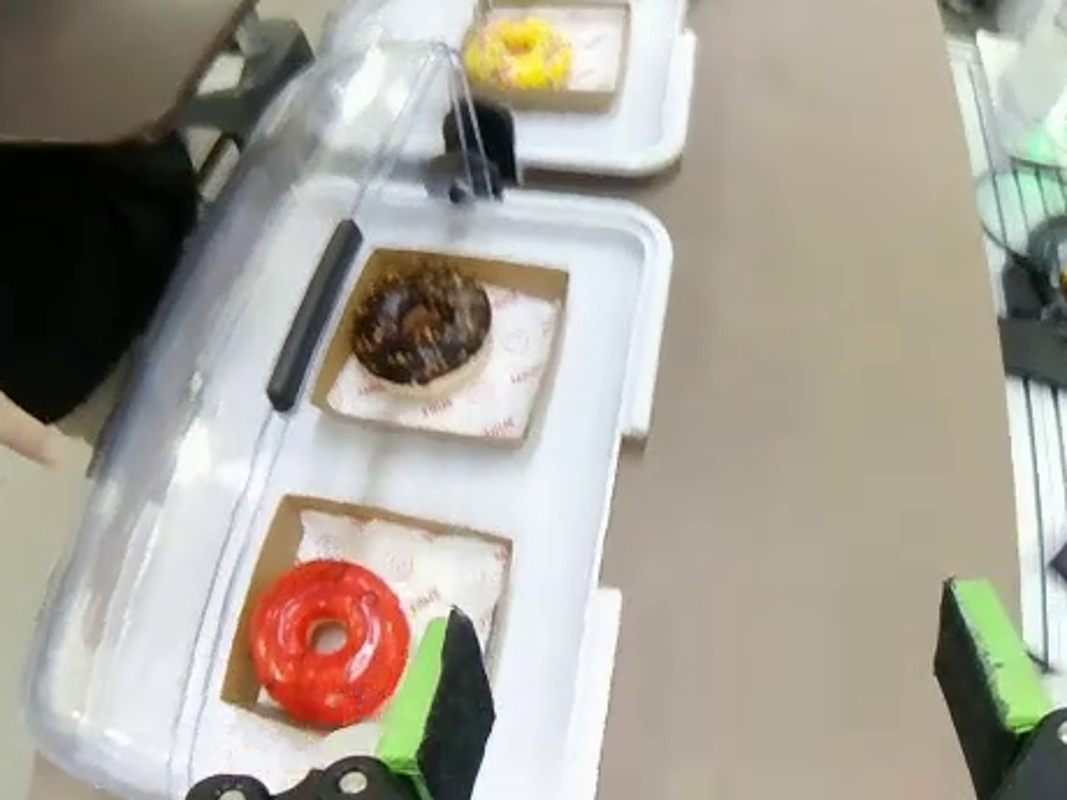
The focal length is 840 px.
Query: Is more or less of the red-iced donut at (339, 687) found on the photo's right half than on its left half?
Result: less
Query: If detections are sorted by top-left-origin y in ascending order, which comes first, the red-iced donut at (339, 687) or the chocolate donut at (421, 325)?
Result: the chocolate donut
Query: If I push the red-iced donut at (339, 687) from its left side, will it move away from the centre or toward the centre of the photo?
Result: toward the centre
